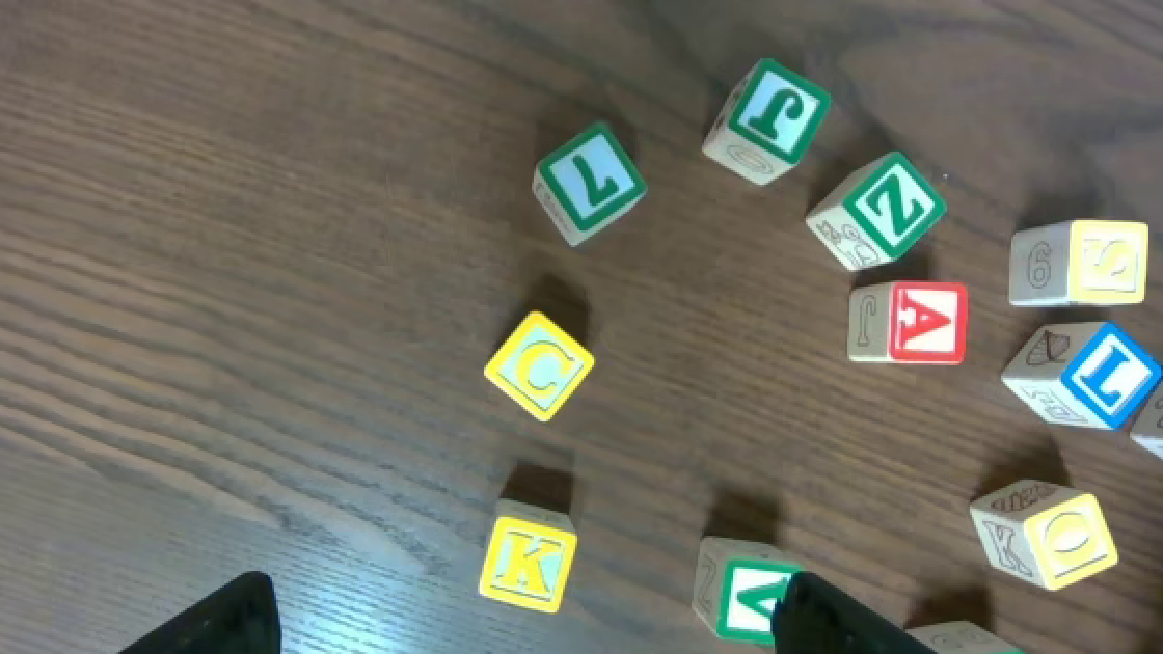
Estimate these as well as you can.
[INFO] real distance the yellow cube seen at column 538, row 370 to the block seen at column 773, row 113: 12.7 cm.
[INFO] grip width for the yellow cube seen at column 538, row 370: 3.0 cm.
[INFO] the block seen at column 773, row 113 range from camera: 24.4 cm.
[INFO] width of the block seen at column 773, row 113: 3.3 cm.
